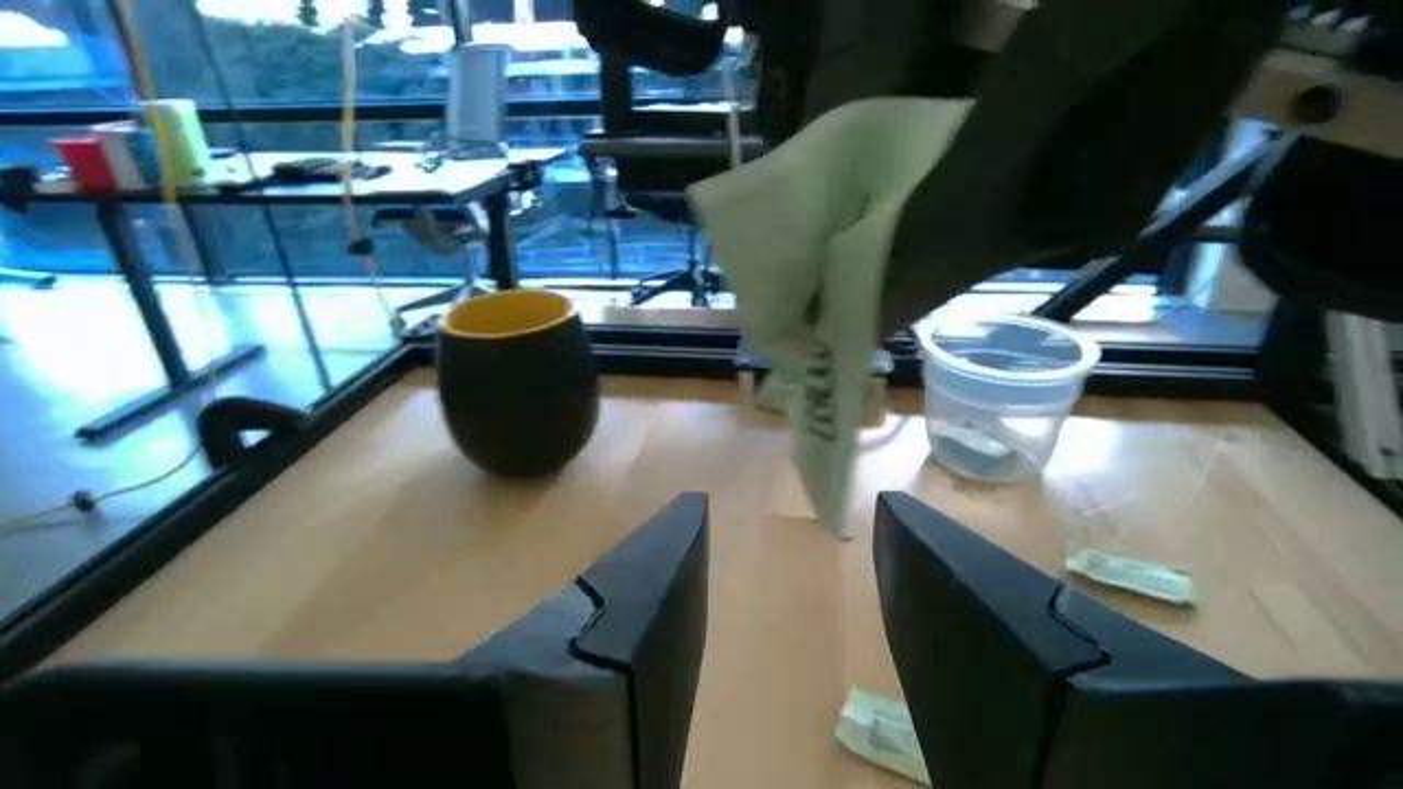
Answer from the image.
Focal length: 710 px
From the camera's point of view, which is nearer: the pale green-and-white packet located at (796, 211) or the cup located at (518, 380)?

the pale green-and-white packet

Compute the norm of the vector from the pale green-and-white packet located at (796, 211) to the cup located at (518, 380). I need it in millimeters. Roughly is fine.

370 mm

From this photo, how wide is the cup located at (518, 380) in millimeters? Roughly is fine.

98 mm

